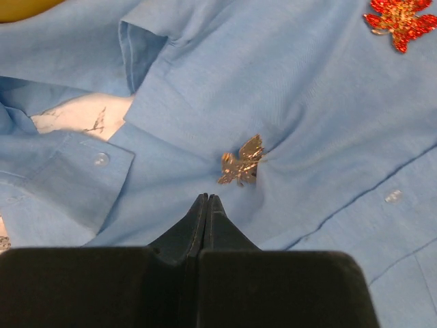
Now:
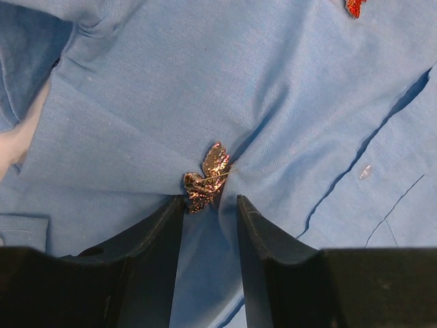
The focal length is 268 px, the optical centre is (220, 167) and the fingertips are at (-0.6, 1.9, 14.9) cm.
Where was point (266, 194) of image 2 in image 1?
[287, 188]
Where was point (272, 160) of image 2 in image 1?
[298, 160]
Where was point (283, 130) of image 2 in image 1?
[313, 137]
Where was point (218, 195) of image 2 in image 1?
[245, 175]
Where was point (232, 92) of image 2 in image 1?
[269, 98]
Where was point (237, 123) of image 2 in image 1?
[271, 122]
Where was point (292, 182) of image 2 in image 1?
[314, 185]
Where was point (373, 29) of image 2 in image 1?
[420, 65]
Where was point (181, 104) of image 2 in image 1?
[228, 99]
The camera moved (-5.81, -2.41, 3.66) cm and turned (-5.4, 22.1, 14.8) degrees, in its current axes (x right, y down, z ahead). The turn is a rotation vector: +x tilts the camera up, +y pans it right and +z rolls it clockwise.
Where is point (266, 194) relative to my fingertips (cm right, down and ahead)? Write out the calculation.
Same point in image 1: (287, 188)
Lens distortion: small
Without the rotation = (287, 188) rotated by (5.4, -22.1, -14.8) degrees = (183, 158)
Shift in x = 183 − 266 = -83 px
Pixels from centre = 183 − 220 = -37 px
Depth = (focal length × move right − pixels from centre × move ahead) / shift = (268 × (-5.81) − (-37) × 3.66) / (-83) = (-1557.08 − (-135.42)) / (-83) = -1421.66 / (-83) = 17.1 cm
Right of the camera = (x − centre x) × depth / focal length = (266 − 220) × 17.1 / 268 = 2.9 cm
Down from the camera = (y − centre y) × depth / focal length = (194 − 167) × 17.1 / 268 = 1.7 cm
Offset = (right, down, depth) − fingertips = (2.9, 1.7, 17.1) − (-0.6, 1.9, 14.9) = (3.5, -0.2, 2.2) cm
Would the fingertips close on that exact spot? no
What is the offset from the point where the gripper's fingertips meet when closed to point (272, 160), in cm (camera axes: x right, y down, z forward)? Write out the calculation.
Same point in image 1: (298, 160)
Lens distortion: small
Without the rotation = (298, 160) rotated by (5.4, -22.1, -14.8) degrees = (186, 129)
Shift in x = 186 − 272 = -86 px
Pixels from centre = 186 − 220 = -34 px
Depth = (focal length × move right − pixels from centre × move ahead) / shift = (268 × (-5.81) − (-34) × 3.66) / (-86) = (-1557.08 − (-124.44)) / (-86) = -1432.64 / (-86) = 16.7 cm
Right of the camera = (x − centre x) × depth / focal length = (272 − 220) × 16.7 / 268 = 3.2 cm
Down from the camera = (y − centre y) × depth / focal length = (160 − 167) × 16.7 / 268 = -0.4 cm
Offset = (right, down, depth) − fingertips = (3.2, -0.4, 16.7) − (-0.6, 1.9, 14.9) = (3.8, -2.3, 1.8) cm
Would the fingertips close on that exact spot? no
